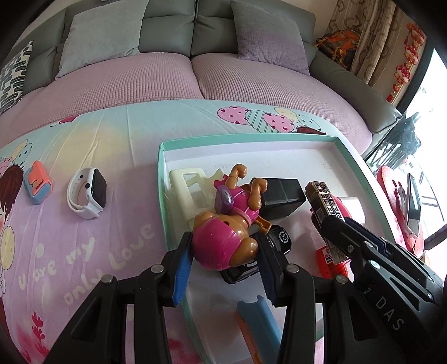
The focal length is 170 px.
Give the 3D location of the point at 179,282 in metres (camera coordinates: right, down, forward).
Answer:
(-0.021, 0.043, 0.073)

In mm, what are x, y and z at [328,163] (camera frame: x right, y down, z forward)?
(175, -49, 244)

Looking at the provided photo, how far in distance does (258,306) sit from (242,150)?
0.174 meters

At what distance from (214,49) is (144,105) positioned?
64.1 cm

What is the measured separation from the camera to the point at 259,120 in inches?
10.80

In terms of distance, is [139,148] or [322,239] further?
[139,148]

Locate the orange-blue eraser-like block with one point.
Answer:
[37,185]

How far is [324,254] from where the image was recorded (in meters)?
0.146

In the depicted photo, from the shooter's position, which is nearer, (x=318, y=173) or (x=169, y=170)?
(x=169, y=170)

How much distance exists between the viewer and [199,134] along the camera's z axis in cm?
22.8

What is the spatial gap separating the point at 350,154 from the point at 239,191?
241mm

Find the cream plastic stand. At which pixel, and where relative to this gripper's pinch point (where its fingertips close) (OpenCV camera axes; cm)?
(190, 190), offset (-2.8, -3.7, 1.8)

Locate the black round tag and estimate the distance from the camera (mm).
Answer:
[279, 238], 143 mm

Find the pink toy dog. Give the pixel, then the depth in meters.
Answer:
[221, 241], 0.094 meters

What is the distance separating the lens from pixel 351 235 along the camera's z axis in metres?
0.092

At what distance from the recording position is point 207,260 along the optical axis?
9.8 centimetres

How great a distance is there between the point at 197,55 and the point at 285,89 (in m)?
0.531

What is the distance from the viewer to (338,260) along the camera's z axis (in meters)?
0.108

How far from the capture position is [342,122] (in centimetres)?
46.1

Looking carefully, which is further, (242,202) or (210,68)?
(210,68)

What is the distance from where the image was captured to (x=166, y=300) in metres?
0.063
